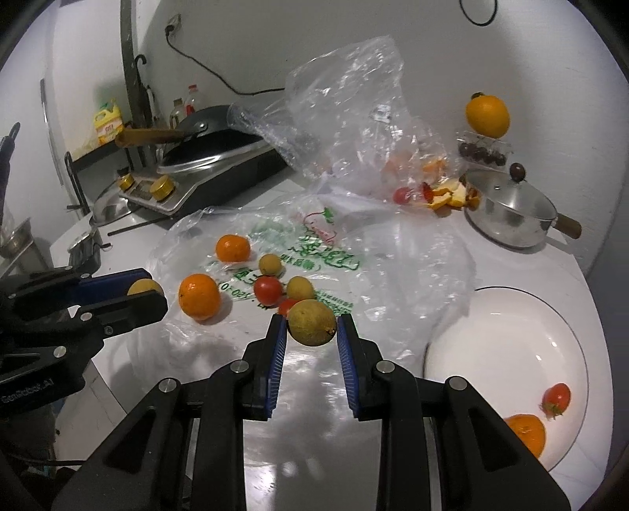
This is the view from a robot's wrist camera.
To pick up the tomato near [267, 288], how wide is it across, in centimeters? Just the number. 2.8
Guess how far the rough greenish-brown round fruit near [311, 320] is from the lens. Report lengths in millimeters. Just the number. 115
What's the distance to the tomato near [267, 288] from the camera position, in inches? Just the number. 8.8
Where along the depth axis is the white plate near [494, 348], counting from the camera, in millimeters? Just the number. 157
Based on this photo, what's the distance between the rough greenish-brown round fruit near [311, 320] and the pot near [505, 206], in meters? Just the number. 0.295
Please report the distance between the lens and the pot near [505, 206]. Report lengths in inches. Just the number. 9.2
